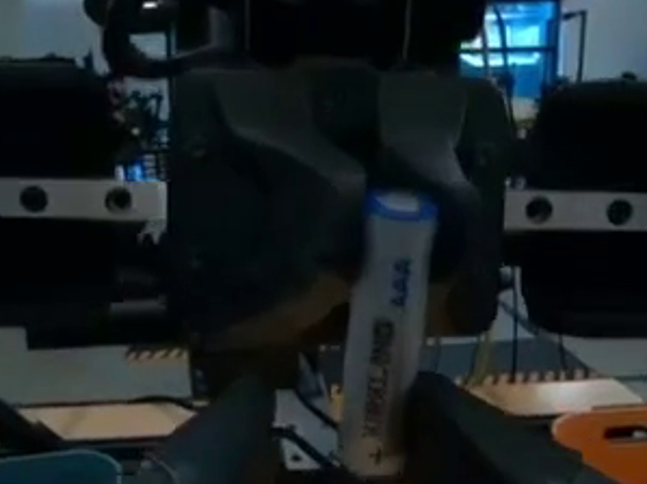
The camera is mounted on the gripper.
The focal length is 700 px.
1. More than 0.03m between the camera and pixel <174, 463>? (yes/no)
Yes.
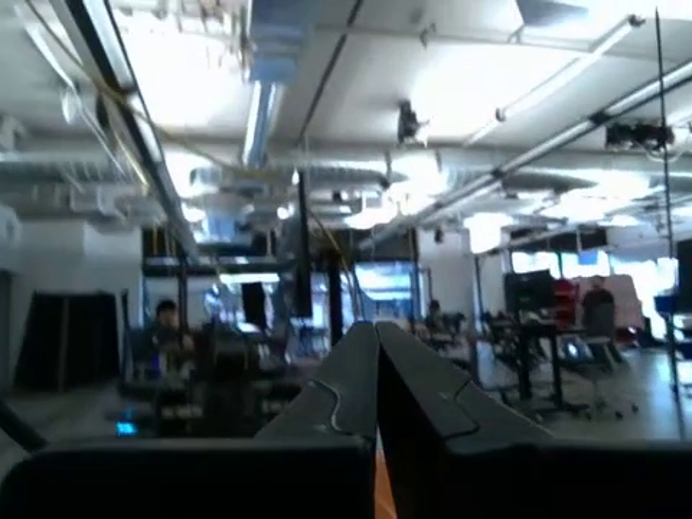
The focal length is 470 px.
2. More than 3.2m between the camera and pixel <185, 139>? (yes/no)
Yes.
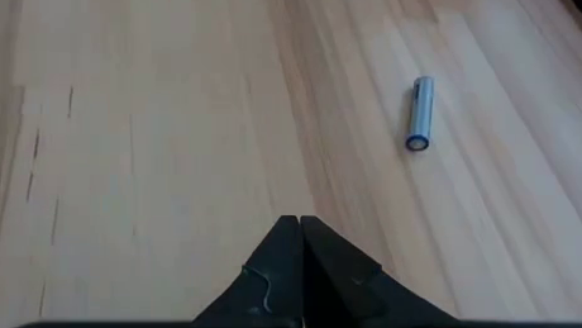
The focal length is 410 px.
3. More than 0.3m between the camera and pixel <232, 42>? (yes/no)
No.
